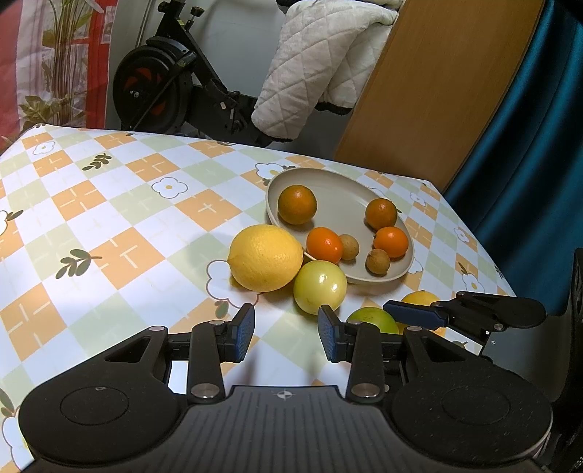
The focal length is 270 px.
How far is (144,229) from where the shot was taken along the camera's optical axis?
24.5 cm

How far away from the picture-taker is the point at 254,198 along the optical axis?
33.0cm

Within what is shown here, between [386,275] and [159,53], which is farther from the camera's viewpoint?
[159,53]

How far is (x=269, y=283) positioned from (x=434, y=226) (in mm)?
368

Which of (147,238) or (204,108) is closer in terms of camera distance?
(147,238)

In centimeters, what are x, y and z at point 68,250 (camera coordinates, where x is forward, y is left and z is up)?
(19.6, 20.2, -0.4)

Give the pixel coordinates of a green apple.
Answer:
(371, 318)

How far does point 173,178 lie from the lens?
31.1 centimetres

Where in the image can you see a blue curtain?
(528, 145)

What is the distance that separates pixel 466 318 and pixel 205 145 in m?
0.40

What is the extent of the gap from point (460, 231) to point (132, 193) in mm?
561

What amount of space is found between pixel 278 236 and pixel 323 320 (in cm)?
10.0

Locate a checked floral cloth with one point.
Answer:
(120, 233)

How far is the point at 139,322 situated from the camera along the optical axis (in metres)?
0.18

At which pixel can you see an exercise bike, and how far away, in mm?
(164,87), 898 mm

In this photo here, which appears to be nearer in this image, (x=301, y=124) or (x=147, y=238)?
(x=147, y=238)

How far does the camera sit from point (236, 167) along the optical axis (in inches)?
14.51

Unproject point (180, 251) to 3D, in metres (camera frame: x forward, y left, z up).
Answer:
(0.242, 0.097, -0.005)

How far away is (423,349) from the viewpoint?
76mm

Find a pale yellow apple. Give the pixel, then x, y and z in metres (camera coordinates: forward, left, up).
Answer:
(320, 287), at (0.217, -0.028, -0.033)

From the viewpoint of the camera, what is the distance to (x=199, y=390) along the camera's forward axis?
61mm

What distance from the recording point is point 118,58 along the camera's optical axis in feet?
3.01

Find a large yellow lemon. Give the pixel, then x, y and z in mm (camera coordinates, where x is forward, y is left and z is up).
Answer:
(265, 257), at (208, 14, -9)
